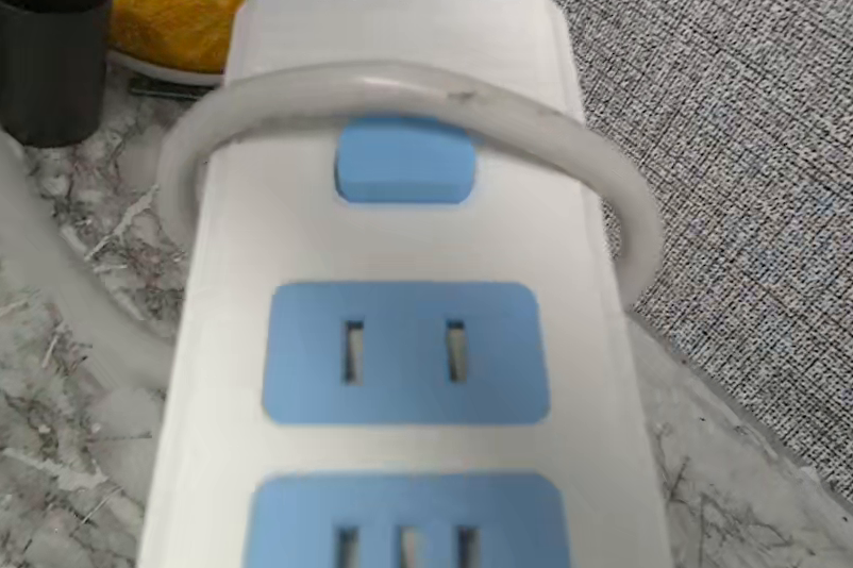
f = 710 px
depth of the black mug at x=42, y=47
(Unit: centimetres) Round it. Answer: About 47cm from the camera.
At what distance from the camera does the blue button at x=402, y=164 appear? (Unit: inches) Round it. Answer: Roughly 4in from the viewpoint.
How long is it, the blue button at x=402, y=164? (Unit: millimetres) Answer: Maybe 20mm.
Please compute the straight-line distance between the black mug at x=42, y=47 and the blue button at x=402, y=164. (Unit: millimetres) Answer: About 449mm.
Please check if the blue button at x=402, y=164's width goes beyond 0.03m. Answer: no
